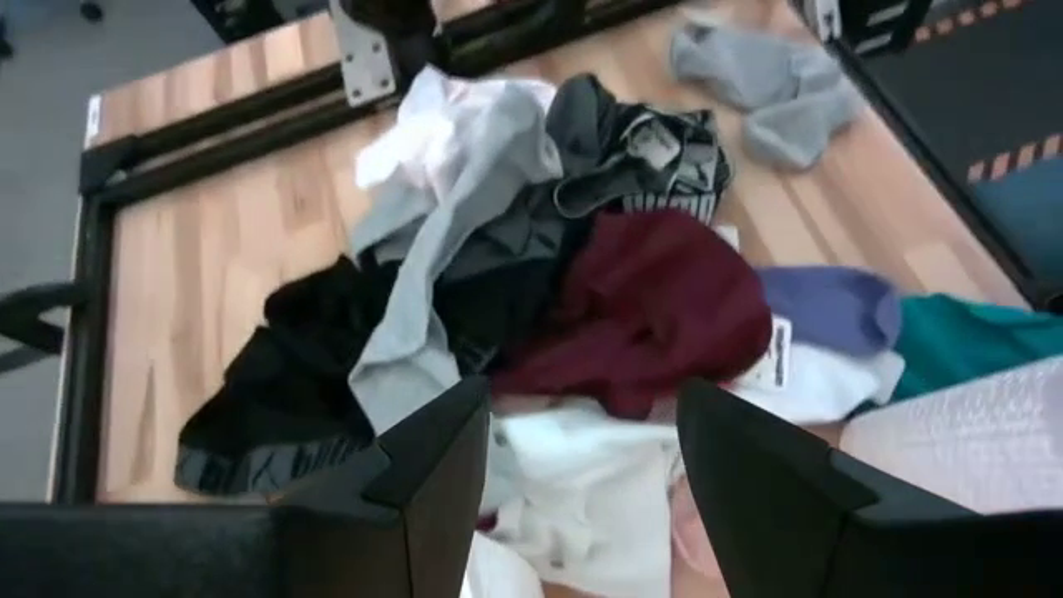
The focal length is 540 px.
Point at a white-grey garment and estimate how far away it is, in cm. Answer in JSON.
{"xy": [773, 75], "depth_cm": 45.7}
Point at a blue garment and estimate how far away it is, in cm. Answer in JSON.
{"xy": [965, 341], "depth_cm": 35.8}
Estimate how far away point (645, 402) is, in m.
0.32
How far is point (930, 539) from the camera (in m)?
0.05
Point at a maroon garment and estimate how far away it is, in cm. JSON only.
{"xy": [658, 321], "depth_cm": 32.1}
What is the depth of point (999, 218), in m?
0.40
